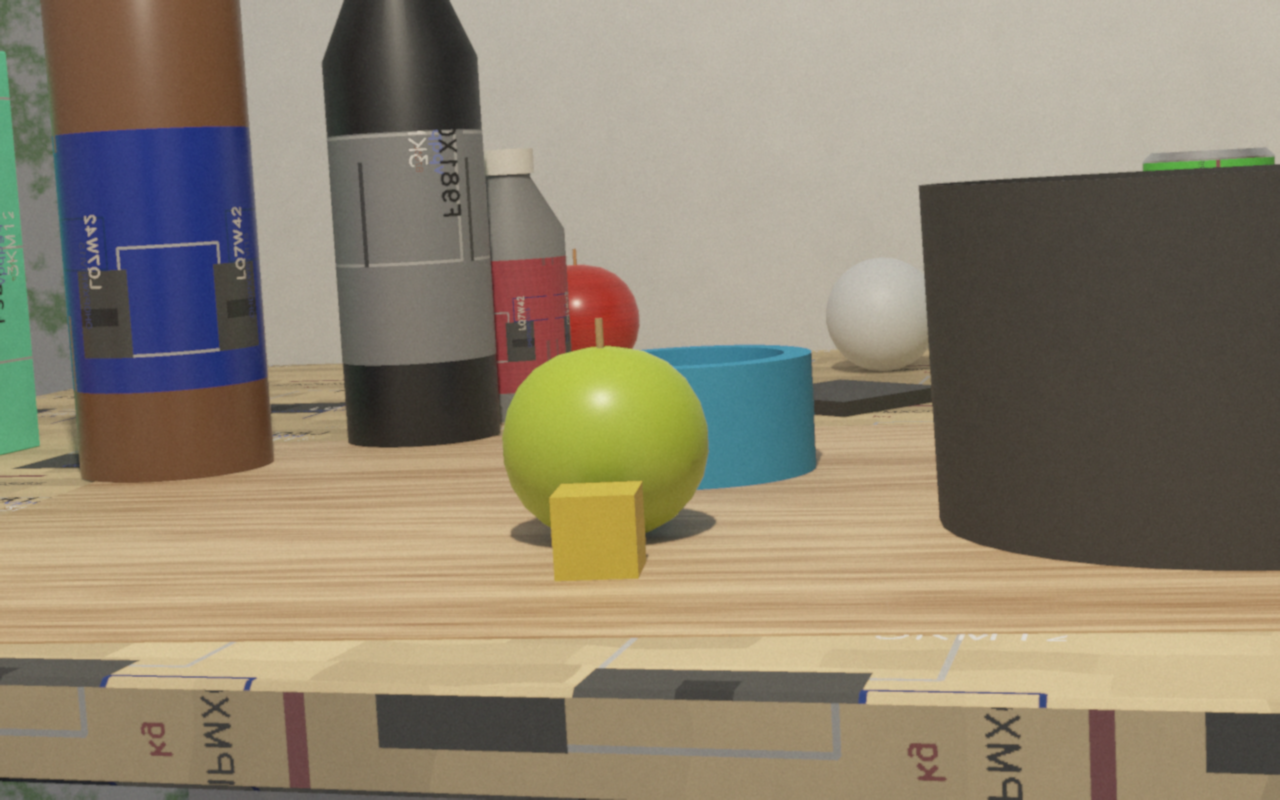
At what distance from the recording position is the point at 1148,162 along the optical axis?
1.008 m

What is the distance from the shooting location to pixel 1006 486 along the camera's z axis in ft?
1.995

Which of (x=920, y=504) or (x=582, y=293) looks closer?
(x=920, y=504)

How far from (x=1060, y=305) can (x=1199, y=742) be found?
178mm

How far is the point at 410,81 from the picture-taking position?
91.8 cm

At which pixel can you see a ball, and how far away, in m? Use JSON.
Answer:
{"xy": [879, 314], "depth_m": 1.141}

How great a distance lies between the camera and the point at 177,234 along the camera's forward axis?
2.810ft

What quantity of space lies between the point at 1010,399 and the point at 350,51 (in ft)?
1.442

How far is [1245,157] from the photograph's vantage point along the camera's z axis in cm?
98.2

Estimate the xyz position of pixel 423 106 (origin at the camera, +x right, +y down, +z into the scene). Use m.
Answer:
(-0.102, -0.139, 0.921)

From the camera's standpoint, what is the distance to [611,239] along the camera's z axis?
1.366 m

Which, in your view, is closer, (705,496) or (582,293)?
(705,496)

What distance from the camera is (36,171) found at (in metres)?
2.921

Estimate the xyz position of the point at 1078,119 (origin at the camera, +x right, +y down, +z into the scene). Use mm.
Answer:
(286, -183, 1272)

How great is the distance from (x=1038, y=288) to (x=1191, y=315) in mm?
47

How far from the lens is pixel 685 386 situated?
66.0 centimetres

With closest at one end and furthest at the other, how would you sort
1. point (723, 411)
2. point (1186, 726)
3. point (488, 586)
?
point (1186, 726)
point (488, 586)
point (723, 411)

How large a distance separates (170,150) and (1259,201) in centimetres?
48.8
